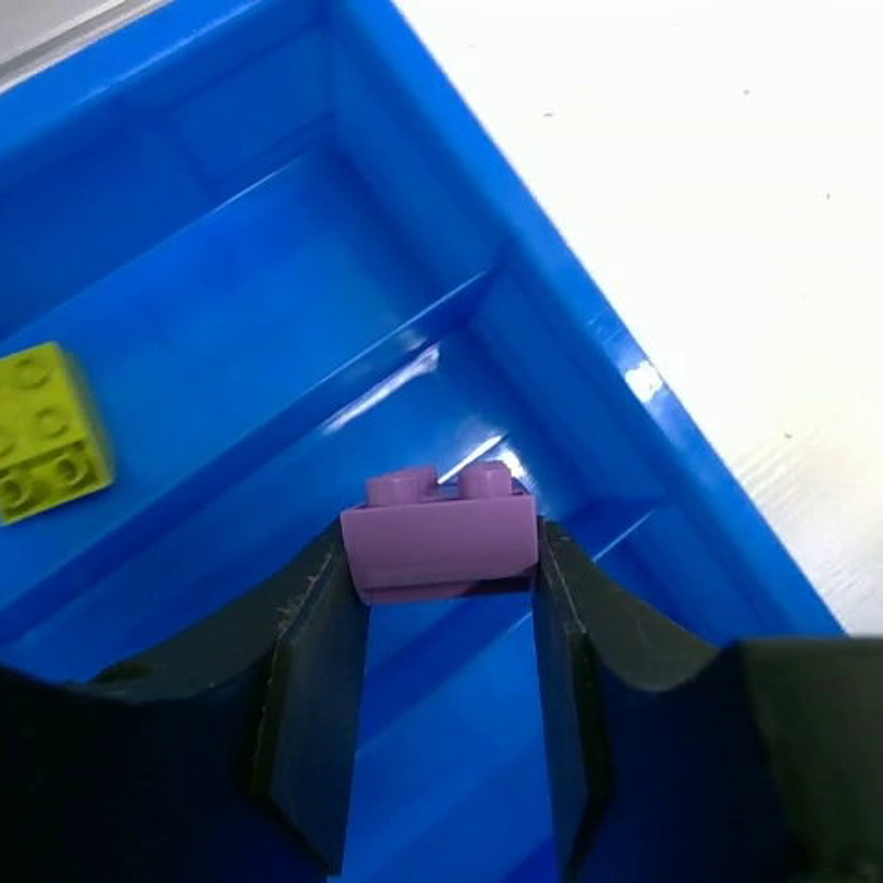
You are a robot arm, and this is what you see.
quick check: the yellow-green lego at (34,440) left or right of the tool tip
Left

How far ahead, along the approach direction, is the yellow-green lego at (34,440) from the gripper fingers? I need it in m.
0.055 m

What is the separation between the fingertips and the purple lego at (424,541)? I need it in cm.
2.6 cm

